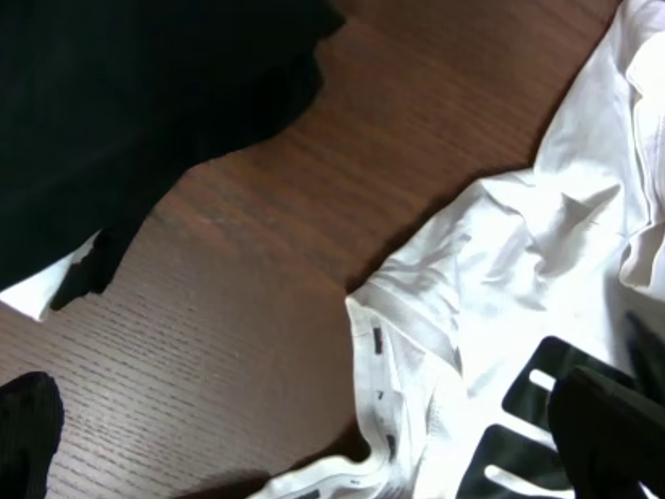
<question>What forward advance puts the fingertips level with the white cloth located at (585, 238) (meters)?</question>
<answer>0.183 m</answer>
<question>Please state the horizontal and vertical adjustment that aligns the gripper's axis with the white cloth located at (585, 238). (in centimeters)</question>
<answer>right: 15.4 cm; down: 6.8 cm</answer>
